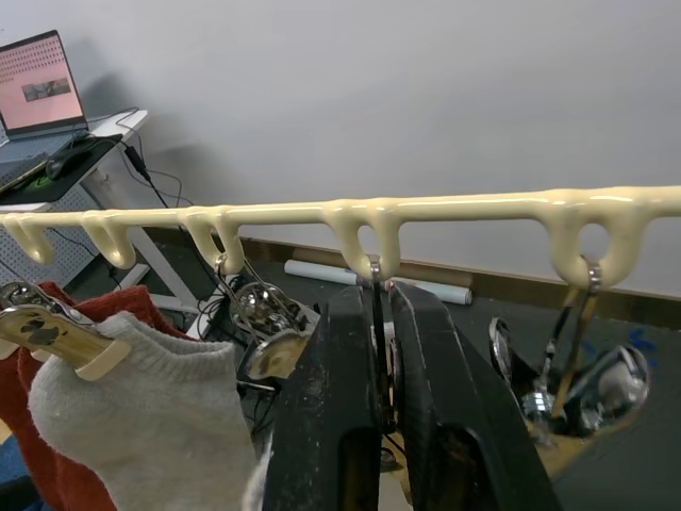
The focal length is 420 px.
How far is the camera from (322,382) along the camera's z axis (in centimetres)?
6.5

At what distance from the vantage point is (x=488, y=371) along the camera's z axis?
68 mm

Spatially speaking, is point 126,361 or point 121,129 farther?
point 121,129

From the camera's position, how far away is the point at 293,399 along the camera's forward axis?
64 millimetres

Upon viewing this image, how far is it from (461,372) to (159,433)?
0.552 ft

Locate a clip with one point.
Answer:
(379, 320)

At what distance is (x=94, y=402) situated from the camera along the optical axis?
6.32 inches

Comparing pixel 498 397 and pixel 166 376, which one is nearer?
pixel 498 397

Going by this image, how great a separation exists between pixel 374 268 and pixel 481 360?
0.121 ft

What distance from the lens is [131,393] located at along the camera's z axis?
17.1cm

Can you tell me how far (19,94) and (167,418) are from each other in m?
1.287

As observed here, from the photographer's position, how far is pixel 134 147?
1008 mm

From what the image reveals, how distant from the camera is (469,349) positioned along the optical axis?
7.2 cm

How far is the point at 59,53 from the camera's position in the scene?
101.5cm

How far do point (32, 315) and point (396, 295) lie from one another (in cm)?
12.8

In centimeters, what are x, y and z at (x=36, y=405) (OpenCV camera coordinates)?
(-11.0, 5.5, 14.8)

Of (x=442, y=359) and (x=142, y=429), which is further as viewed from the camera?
(x=142, y=429)

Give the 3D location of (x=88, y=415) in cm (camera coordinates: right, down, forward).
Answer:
(-9.8, 6.4, 15.9)
